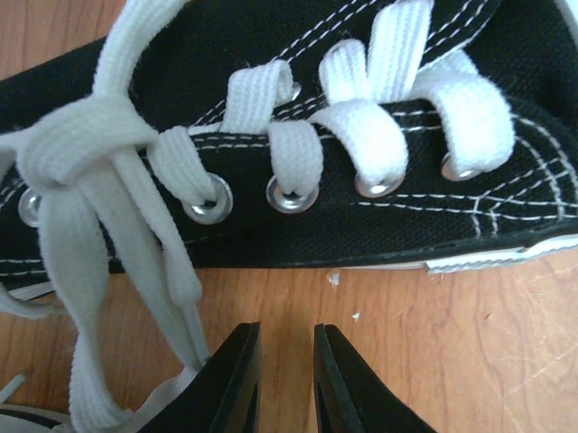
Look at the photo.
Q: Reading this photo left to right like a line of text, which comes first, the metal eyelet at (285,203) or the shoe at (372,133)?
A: The metal eyelet.
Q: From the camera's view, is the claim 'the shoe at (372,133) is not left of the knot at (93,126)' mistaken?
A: No.
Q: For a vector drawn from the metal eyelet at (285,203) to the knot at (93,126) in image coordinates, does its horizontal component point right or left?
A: Left.
